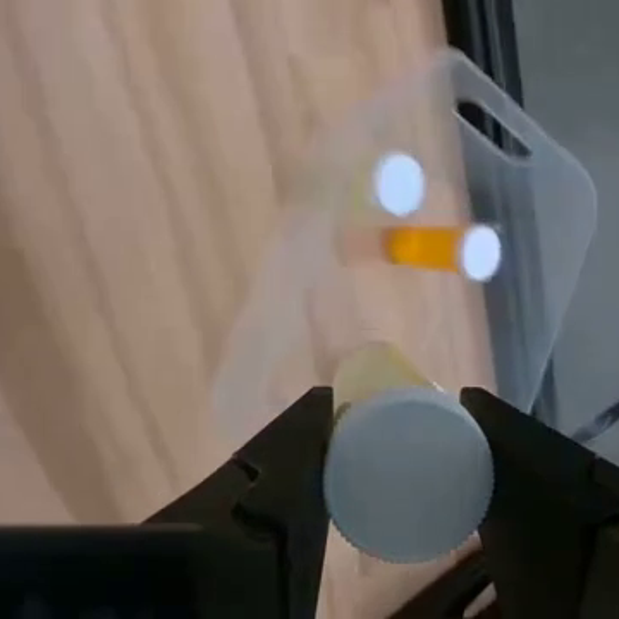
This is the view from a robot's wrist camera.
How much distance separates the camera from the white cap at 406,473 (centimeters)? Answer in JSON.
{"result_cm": 8.0}
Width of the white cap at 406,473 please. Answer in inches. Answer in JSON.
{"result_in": 1.0}
